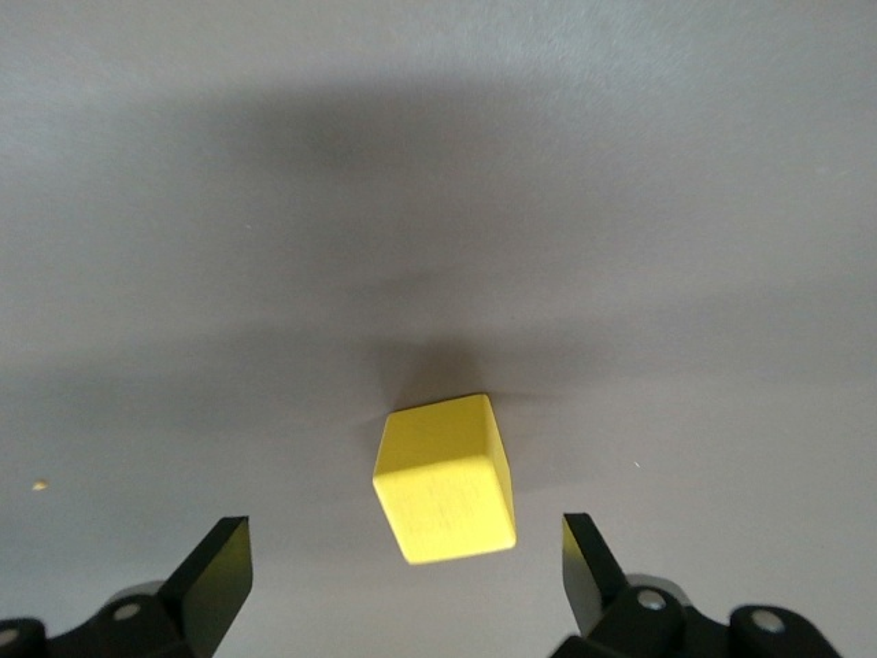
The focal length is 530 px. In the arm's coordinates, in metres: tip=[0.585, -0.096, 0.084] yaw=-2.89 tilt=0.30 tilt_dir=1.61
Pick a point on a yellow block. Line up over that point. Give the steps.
Yellow block: at (443, 479)
Where the gripper would land: (429, 376)
Offset right in the image ≈ 0.009 m
Offset up in the image ≈ -0.019 m
Image right, in the arm's axes = (cos(yaw), sin(yaw)) = (cos(-2.89), sin(-2.89)) = (-0.969, -0.249)
Image up, in the arm's axes = (-sin(yaw), cos(yaw)) = (0.249, -0.969)
Move = offset right × image right + offset up × image up = 0.009 × (-0.969, -0.249) + (-0.019) × (0.249, -0.969) = (-0.013, 0.016) m
Goal = tip + move = (0.585, -0.096) + (-0.013, 0.016) = (0.572, -0.080) m
Distance to move = √((-0.013)² + 0.016²) = 0.021 m
Lined up already (within 0.02 m)? 0.021 ≥ 0.02, so no
